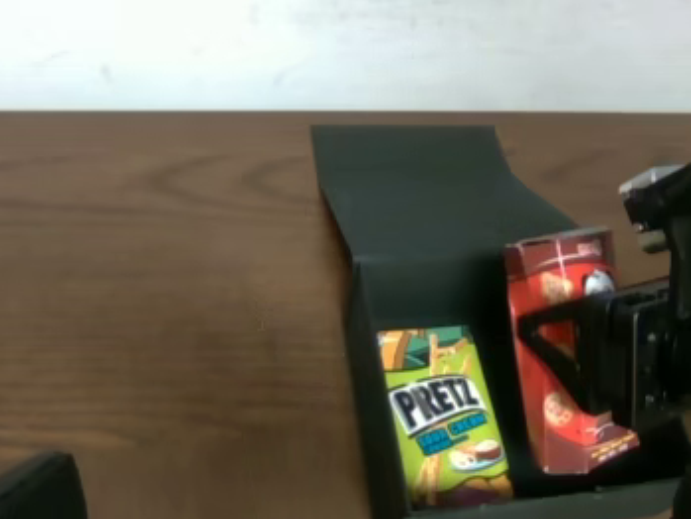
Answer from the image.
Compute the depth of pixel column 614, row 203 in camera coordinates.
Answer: 0.649 m
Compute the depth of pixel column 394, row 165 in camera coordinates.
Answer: 0.642 m
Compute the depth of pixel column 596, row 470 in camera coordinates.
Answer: 0.417 m
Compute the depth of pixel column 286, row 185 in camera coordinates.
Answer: 0.611 m
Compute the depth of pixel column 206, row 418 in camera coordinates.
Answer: 0.457 m
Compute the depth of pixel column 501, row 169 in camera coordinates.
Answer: 0.657 m
